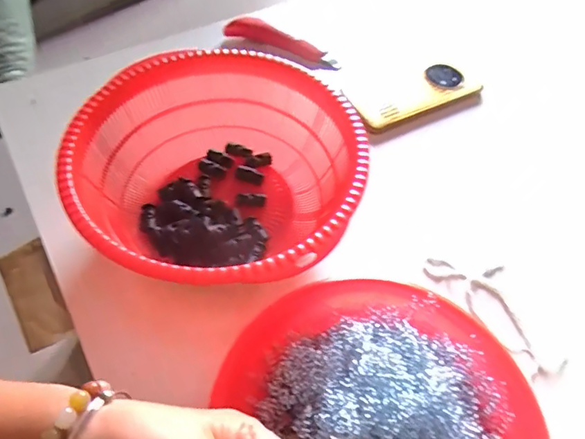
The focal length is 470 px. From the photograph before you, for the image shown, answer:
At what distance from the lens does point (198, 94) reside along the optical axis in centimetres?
44.9

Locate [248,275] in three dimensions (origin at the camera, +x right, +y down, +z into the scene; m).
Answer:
(-0.029, 0.037, 0.310)

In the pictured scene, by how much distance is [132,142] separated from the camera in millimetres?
436

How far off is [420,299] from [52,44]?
133.6cm

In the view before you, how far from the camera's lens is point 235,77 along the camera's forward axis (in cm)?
44.5

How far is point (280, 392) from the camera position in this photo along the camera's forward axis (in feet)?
1.095

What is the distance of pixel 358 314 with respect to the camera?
1.241ft

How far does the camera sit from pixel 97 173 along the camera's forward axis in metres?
0.396

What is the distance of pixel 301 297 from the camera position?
37.3cm

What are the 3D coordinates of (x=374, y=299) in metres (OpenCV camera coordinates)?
(0.066, 0.064, 0.377)

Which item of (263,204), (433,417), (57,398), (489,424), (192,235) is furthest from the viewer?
(263,204)

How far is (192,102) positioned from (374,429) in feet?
1.062

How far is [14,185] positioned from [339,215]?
0.828m

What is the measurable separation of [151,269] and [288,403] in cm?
13.3

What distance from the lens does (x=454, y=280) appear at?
16.48 inches

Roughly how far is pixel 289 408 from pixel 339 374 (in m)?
0.042

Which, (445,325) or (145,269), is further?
(445,325)

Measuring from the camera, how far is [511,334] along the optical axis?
39.2 cm

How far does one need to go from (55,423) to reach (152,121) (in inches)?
11.06

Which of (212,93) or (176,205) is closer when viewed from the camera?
(176,205)

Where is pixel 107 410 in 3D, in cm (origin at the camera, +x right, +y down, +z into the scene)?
(-9.2, 9.6, 23.7)

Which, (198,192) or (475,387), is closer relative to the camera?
(475,387)

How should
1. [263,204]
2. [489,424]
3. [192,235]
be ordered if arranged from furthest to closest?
1. [263,204]
2. [192,235]
3. [489,424]
